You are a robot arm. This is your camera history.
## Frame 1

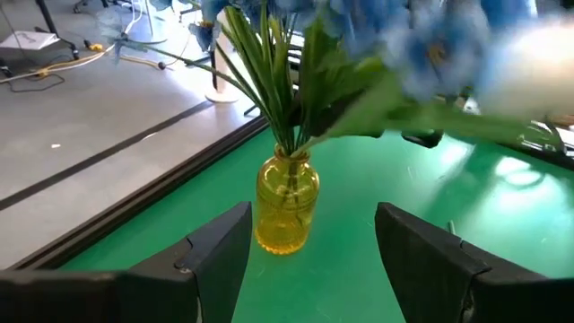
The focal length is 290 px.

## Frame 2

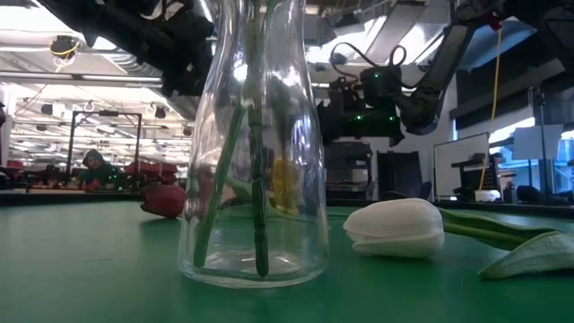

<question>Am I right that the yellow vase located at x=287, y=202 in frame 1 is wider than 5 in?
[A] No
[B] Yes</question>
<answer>[A] No</answer>
